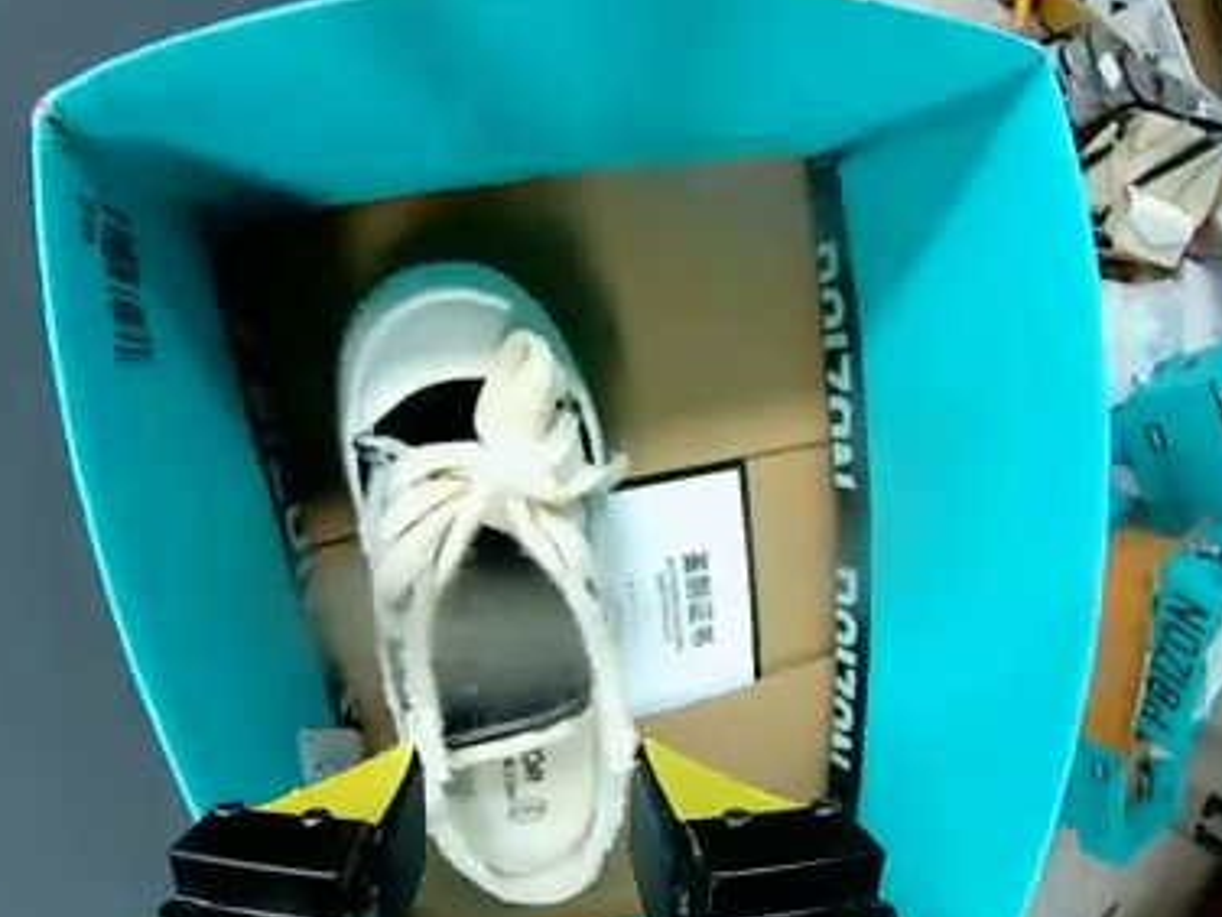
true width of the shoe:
7 centimeters
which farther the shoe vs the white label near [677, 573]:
the white label
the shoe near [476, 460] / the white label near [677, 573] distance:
14 centimeters
